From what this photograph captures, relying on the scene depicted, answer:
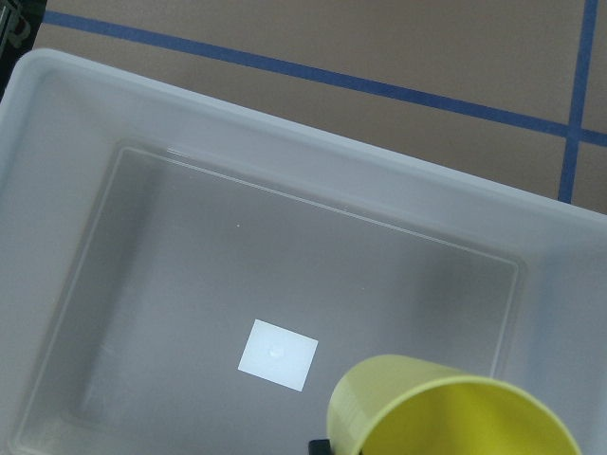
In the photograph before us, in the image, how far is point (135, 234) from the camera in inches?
11.84

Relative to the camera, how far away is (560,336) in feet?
0.853

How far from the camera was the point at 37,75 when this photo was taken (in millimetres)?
215

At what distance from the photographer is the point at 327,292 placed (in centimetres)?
30.1

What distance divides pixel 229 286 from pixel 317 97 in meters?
0.149

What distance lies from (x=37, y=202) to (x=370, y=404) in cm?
21.1

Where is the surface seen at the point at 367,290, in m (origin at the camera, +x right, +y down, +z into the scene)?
(0.044, 0.041, 0.302)

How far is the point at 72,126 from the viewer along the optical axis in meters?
0.262

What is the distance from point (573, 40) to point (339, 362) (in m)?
0.296

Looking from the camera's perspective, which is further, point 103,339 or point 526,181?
point 526,181

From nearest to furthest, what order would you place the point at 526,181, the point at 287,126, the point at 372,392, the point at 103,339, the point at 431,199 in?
the point at 372,392
the point at 287,126
the point at 431,199
the point at 103,339
the point at 526,181

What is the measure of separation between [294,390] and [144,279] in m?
0.125

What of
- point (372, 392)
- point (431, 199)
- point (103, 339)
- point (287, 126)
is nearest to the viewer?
point (372, 392)

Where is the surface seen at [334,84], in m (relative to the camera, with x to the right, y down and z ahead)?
(0.022, -0.105, 0.320)

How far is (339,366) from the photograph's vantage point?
0.296m

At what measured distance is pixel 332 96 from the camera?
0.319m

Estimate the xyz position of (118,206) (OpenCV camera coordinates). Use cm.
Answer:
(-12.7, -1.6, 30.3)

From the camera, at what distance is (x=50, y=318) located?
291 mm

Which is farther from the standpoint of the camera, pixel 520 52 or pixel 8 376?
pixel 520 52

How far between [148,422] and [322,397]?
0.377 feet

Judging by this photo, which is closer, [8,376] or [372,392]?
[372,392]

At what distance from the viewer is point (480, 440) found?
0.204m

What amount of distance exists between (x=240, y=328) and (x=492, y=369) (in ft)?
0.567
